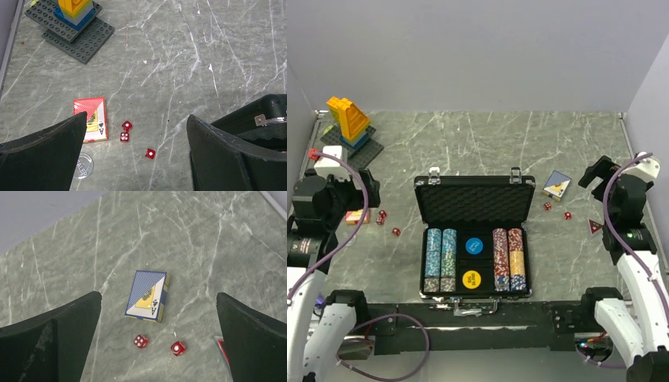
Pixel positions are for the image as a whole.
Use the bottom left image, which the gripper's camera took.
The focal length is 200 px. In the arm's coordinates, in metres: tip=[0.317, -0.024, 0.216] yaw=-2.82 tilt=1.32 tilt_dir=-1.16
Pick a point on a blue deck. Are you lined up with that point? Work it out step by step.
Blue deck: pixel (147, 296)
Going straight down, the gripper lands at: (204, 332)
Offset right in the picture ≈ -0.094 m
Offset up in the picture ≈ 0.065 m
Picture right, in the arm's axes = (cos(yaw), sin(yaw)) = (cos(-2.82), sin(-2.82)) = (-0.949, -0.316)
Picture up, in the arm's axes = (-sin(yaw), cos(yaw)) = (0.316, -0.949)
Move = offset right * picture right + offset up * picture up = -0.094 * (-0.949, -0.316) + 0.065 * (0.316, -0.949) = (0.110, -0.032) m
New position = tip + move = (0.317, -0.024) + (0.110, -0.032) = (0.427, -0.056) m
Length of the move = sqrt(0.110^2 + (-0.032)^2) = 0.115 m
Lined up (within 0.02 m)? 0.115 >= 0.02, so no
